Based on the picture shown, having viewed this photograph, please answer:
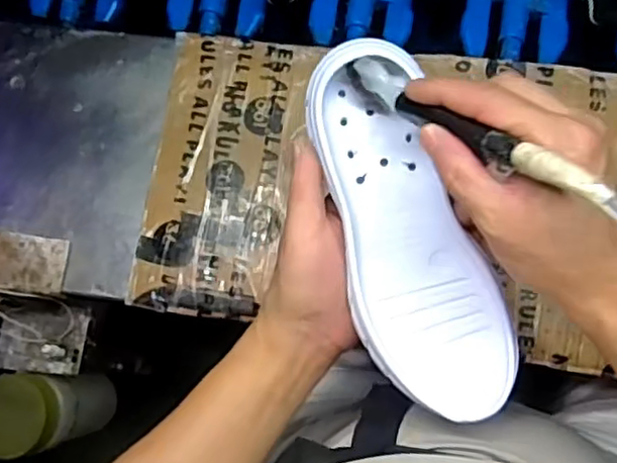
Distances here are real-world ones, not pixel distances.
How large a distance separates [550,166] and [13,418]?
0.532 meters

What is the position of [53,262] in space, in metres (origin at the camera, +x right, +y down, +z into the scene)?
(-0.217, 0.028, 0.589)

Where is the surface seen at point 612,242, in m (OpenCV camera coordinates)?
(0.144, 0.005, 0.300)

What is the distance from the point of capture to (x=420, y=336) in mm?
394

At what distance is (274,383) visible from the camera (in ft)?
1.318

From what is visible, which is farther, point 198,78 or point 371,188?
point 198,78

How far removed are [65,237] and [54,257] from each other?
2.1 cm

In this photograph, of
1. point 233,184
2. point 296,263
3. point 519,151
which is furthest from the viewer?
point 233,184

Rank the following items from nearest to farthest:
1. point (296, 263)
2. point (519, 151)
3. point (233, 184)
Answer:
1. point (519, 151)
2. point (296, 263)
3. point (233, 184)

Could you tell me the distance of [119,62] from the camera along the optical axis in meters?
0.624

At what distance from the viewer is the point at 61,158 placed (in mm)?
627

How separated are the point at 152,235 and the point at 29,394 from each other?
0.643ft

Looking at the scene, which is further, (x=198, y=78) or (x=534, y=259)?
(x=198, y=78)

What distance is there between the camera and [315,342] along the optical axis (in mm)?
407

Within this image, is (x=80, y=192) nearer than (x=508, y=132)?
No

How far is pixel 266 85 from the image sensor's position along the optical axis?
57.9cm

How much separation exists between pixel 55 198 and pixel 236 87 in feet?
0.637

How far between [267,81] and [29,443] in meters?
0.383

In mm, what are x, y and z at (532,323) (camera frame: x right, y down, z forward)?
(178, 74, 505)

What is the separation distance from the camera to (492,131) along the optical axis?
1.017 feet

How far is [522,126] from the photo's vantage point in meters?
0.301

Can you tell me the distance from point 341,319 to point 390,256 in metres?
0.050

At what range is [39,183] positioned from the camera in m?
0.625
